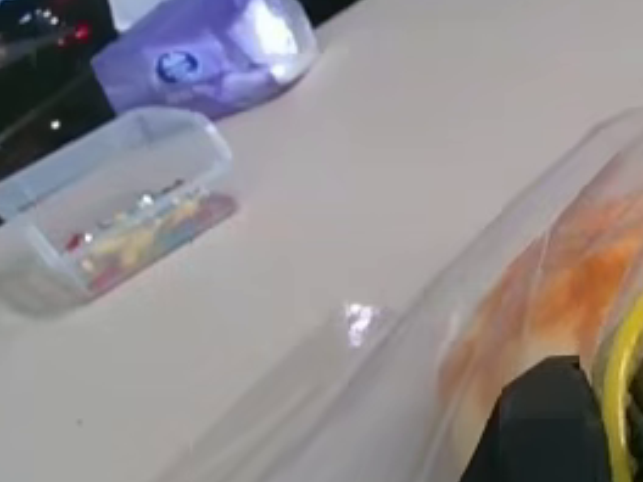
Is the distance from the camera to point (281,37) smaller than the distance from the camera to point (62,266)? Reply YES or NO.
Answer:
NO
Can you see whether point (580,249) or point (305,449) is farther from the camera?
Answer:
point (305,449)
How far is point (122,23) from me, looking through this camera in metres? Roughly is fine.
Answer:
0.67 metres
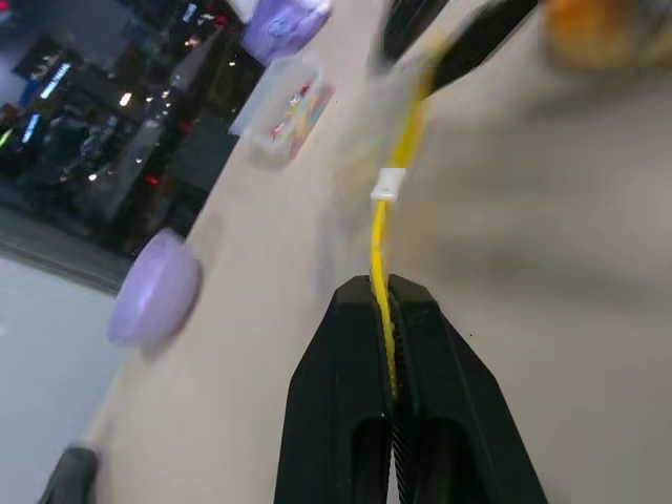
Is the distance from the camera to point (102,253) smaller than the distance from the camera to point (333,311)? Reply YES or NO.
Answer:
NO
Can you see whether point (266,103) or point (341,331) is farther from the camera?
Answer:
point (266,103)
How far is point (293,423) from me, looking through this camera in metres? Roughly is fine.
Answer:
0.06 metres
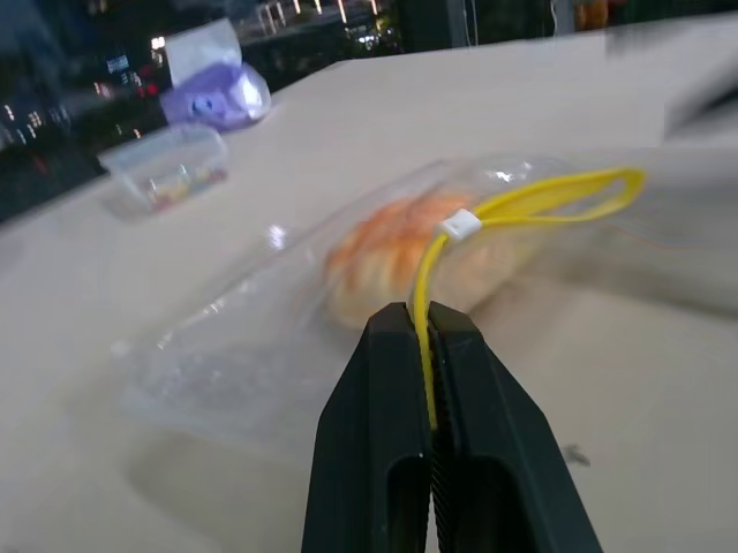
Is the distance from the camera to the strip near (420,289) smaller than the distance from the camera to point (359,298)? Reply YES or NO.
Answer:
YES
Can you see whether the bun near (392,248) or point (310,521) is farther from the camera?
Answer:
the bun near (392,248)
How far is point (370,303) from me, looking through this camera in metres? Roughly is fine.
Answer:
0.18 metres
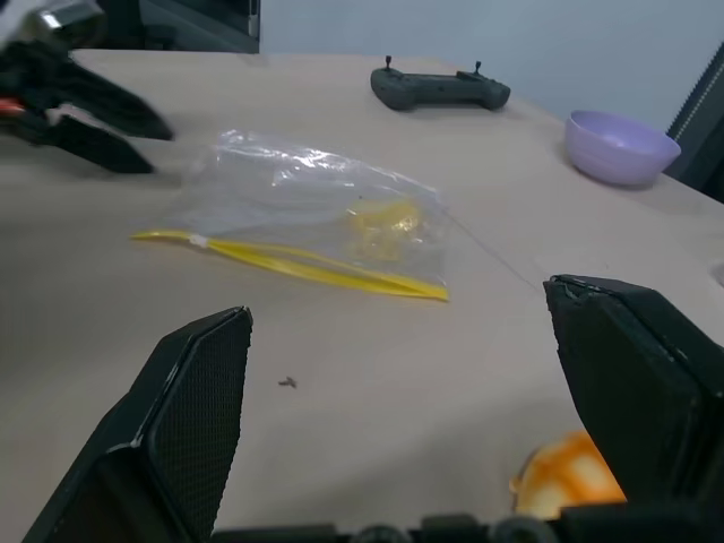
Is the distance from the camera to the bun near (565,481) smaller than the distance from the camera to point (53,88)? Reply YES or NO.
Answer:
YES
Can you see whether point (68,103) or point (405,209) is farther from the camera?
Answer:
point (405,209)
How far is point (162,388) from me, looking through this camera in metres? Roughly is fine.
Answer:
0.07 metres
